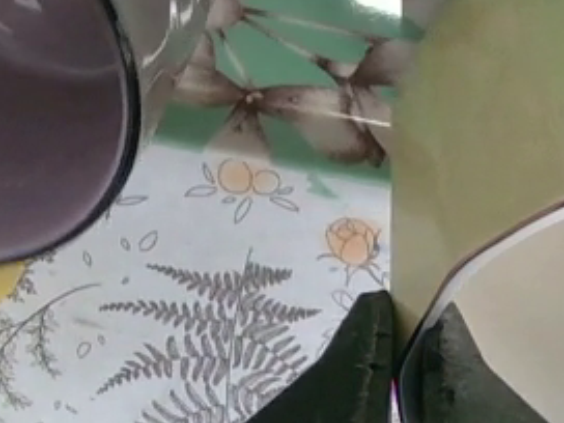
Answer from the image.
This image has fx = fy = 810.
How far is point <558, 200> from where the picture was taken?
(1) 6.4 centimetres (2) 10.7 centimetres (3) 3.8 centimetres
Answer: (2)
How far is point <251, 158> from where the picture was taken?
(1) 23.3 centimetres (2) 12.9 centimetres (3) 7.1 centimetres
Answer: (1)
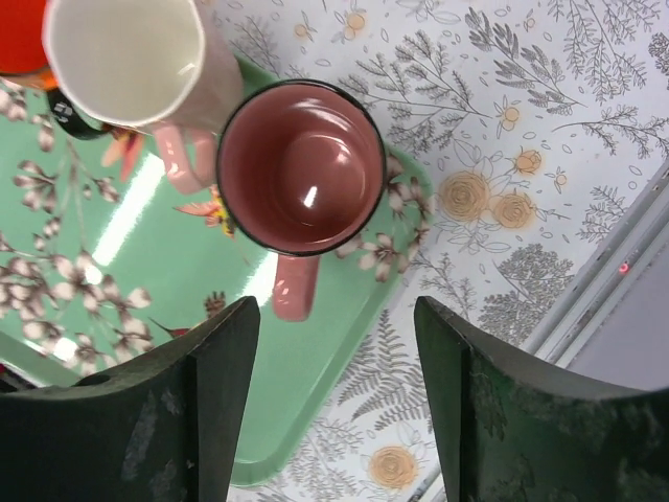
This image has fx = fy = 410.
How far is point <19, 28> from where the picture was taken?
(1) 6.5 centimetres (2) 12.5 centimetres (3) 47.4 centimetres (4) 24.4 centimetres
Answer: (4)
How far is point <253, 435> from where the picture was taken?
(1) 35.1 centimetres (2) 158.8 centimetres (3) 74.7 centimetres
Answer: (1)
